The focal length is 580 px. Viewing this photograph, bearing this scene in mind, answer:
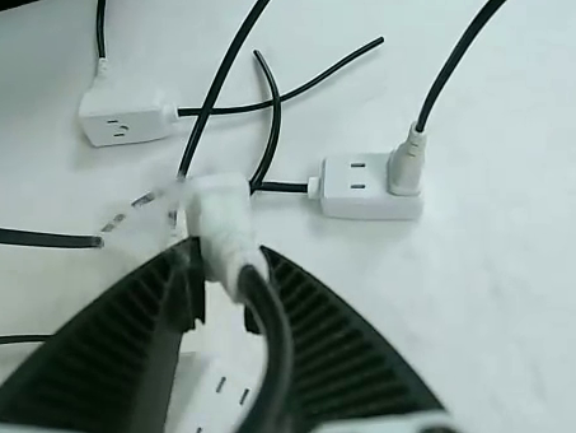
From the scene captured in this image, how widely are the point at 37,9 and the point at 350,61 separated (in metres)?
0.241

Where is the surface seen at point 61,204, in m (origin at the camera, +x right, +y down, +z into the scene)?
(-0.132, -0.007, 0.327)

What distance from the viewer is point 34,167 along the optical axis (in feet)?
1.123

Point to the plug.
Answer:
(216,217)

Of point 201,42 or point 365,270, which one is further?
point 201,42

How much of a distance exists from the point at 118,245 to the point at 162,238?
2.4cm

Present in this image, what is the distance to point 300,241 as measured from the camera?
11.60 inches

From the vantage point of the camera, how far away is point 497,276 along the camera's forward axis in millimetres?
275

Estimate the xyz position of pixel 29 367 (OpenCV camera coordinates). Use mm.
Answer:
(-41, 24, 90)

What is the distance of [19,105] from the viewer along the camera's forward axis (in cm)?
36.9

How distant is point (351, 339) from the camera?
10.3cm

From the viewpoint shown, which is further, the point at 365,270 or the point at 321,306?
the point at 365,270

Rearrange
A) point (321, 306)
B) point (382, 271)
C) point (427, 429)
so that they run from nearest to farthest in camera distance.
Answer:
point (427, 429), point (321, 306), point (382, 271)

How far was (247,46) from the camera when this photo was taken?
1.185ft

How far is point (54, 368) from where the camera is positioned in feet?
0.297

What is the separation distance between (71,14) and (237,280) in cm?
35.4

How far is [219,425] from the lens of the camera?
26.1 centimetres

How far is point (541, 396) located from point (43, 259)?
0.249 meters
